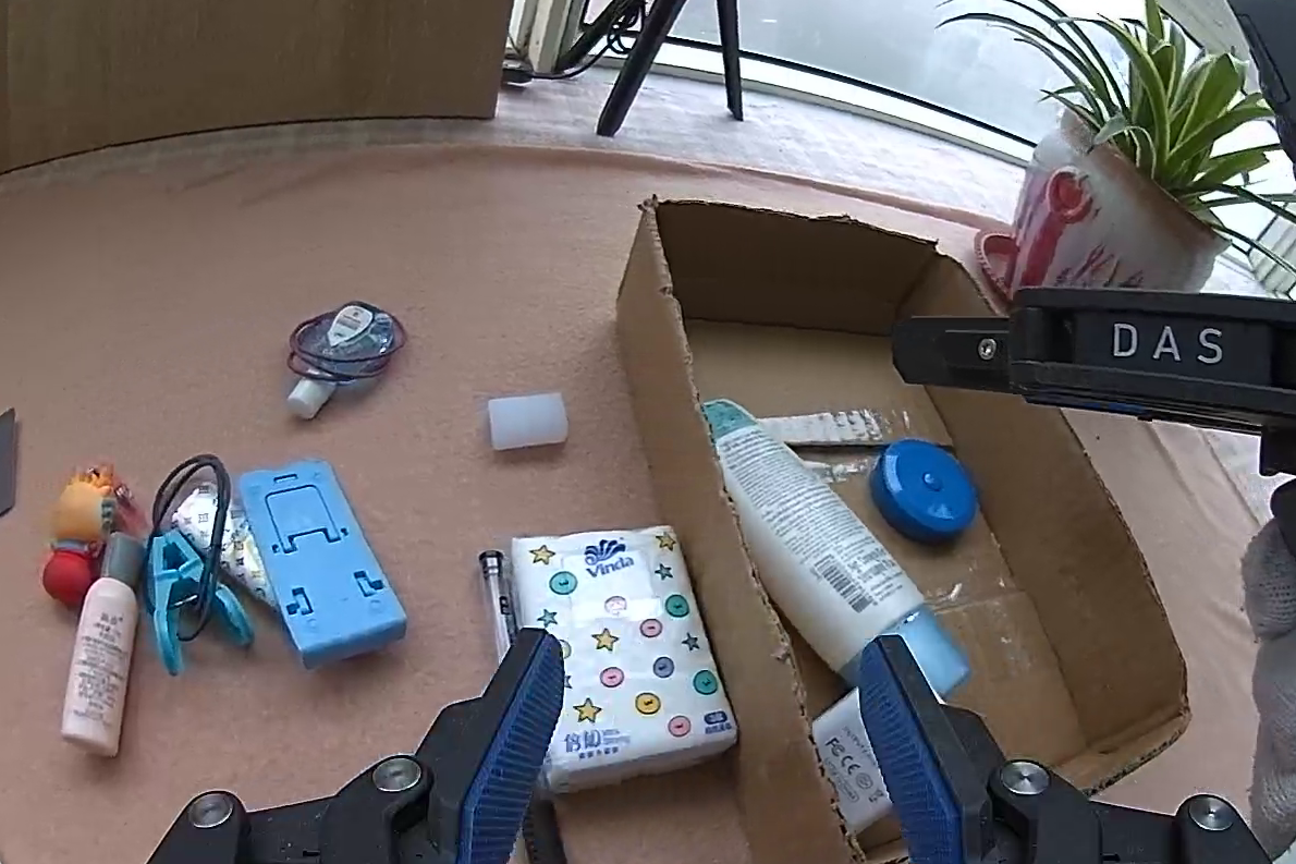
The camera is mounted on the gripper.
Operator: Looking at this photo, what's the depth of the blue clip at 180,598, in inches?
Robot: It's 6.2 in away.
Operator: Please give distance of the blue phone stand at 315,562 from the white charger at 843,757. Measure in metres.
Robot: They're about 0.168 m apart.
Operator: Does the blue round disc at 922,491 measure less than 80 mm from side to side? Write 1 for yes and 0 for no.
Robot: 1
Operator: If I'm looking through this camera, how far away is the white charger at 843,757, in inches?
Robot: Around 6.8 in.
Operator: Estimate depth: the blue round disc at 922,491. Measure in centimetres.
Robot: Depth: 27.8 cm.
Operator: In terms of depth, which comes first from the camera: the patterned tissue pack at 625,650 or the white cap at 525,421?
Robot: The patterned tissue pack is nearer.
